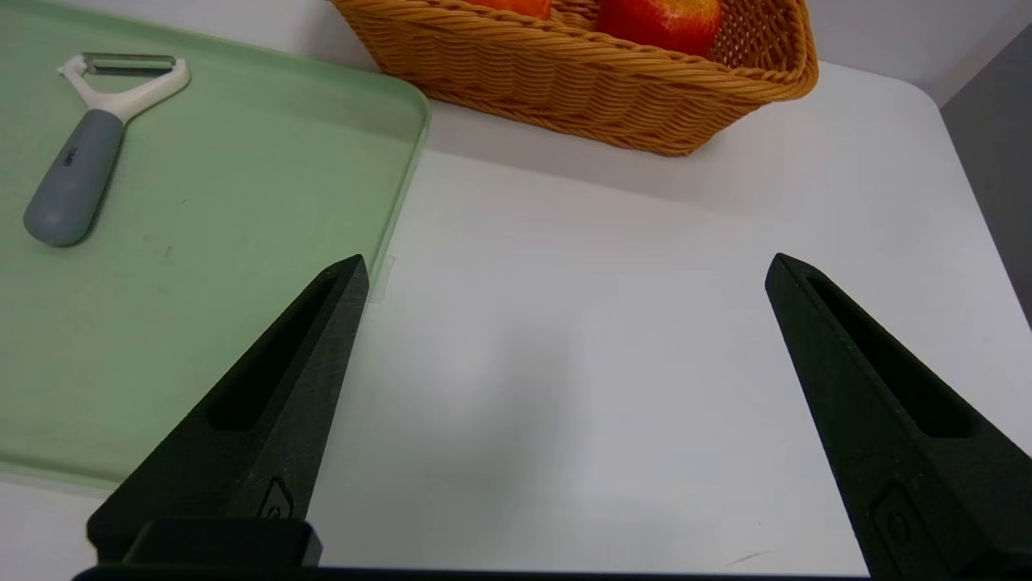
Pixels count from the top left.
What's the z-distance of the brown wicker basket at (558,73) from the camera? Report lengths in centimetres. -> It's roughly 29.8 centimeters from the lens.
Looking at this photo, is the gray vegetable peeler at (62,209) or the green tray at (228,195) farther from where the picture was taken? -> the green tray
